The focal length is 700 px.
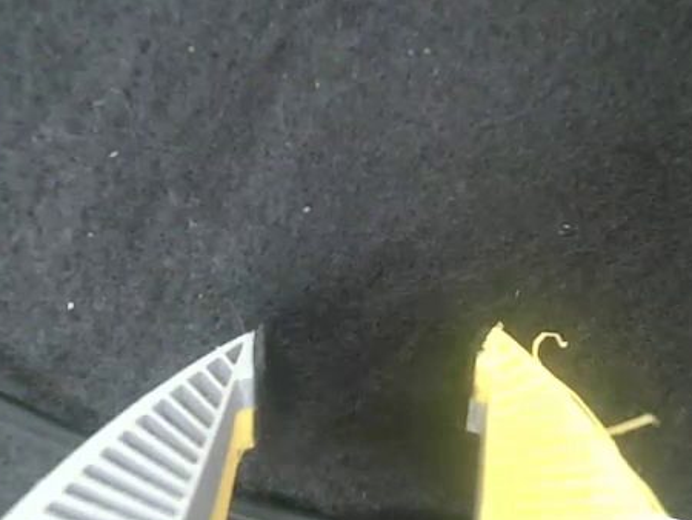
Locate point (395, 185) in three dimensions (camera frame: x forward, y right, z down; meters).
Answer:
(0.118, 0.008, -0.013)

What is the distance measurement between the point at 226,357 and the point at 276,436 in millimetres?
27

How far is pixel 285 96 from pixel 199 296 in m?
0.04

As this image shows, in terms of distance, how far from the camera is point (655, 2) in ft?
0.37

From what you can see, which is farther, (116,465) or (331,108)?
(331,108)

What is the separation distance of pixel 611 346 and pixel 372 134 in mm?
59

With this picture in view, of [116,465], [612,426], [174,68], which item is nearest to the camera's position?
[116,465]

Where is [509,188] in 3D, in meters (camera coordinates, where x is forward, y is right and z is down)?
(0.120, 0.028, -0.012)

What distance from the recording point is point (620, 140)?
11.9cm

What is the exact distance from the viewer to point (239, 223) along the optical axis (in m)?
0.12

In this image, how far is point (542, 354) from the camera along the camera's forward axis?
0.13m

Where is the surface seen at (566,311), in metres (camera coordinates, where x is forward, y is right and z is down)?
(0.127, 0.040, 0.009)

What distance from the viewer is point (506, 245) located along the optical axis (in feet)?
0.40

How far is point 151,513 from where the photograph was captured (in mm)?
80

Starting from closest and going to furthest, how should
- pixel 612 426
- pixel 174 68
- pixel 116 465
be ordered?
1. pixel 116 465
2. pixel 174 68
3. pixel 612 426

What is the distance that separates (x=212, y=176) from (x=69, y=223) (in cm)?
2.5

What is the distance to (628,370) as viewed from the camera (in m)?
0.13

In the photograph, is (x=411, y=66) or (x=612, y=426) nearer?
(x=411, y=66)

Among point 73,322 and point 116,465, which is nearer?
point 116,465

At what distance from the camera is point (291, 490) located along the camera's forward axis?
13.2 cm

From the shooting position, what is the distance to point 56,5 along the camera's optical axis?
0.349 feet

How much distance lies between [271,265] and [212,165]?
0.02 m

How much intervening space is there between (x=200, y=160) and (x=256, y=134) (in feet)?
0.03
